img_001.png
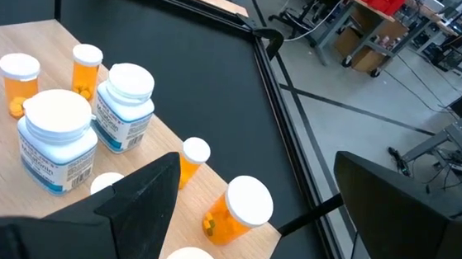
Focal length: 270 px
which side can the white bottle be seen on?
left

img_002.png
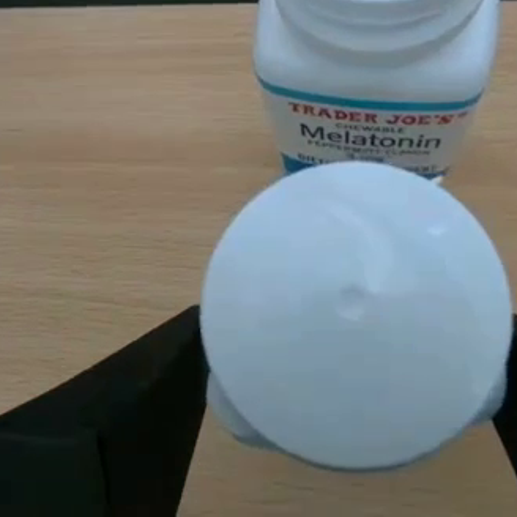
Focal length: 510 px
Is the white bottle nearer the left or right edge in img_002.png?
right

